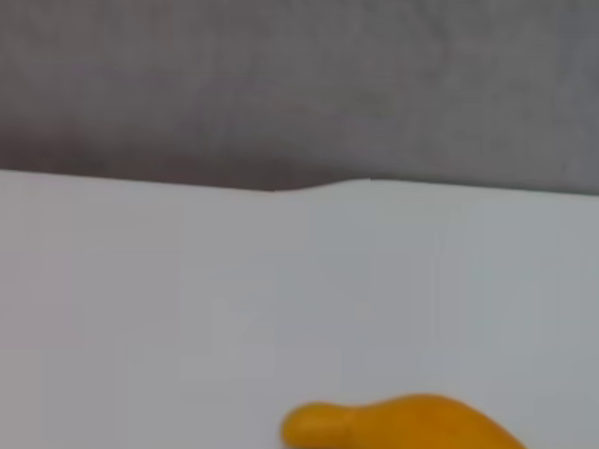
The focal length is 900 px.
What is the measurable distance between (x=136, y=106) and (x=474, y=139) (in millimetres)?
192

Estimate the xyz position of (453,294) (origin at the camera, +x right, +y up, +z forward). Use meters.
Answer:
(0.074, -0.034, 0.429)

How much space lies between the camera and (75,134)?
1.797 feet

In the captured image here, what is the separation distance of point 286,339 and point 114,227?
0.424ft

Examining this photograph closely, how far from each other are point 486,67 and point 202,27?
15.3 centimetres

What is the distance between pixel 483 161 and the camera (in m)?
0.495

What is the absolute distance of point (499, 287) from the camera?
0.433 m

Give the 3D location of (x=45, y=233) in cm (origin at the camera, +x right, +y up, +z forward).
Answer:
(-12.9, -0.5, 47.7)

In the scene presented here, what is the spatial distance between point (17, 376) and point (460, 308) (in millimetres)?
196

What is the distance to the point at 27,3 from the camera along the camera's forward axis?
513 mm

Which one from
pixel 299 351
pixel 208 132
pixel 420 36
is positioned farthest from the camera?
pixel 208 132

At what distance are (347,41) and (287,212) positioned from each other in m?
0.097

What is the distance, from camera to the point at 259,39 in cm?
48.7

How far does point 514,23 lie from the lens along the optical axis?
447 mm

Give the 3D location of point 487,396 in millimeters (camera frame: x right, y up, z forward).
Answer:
(78, -72, 371)

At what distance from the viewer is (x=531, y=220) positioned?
18.97 inches

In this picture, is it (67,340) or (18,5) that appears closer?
(67,340)

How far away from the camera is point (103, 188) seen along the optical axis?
513 millimetres

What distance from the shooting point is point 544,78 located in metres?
0.459

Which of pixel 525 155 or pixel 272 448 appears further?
pixel 525 155

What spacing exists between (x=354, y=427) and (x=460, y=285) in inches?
4.73

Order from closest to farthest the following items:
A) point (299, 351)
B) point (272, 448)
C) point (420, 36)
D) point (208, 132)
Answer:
point (272, 448)
point (299, 351)
point (420, 36)
point (208, 132)
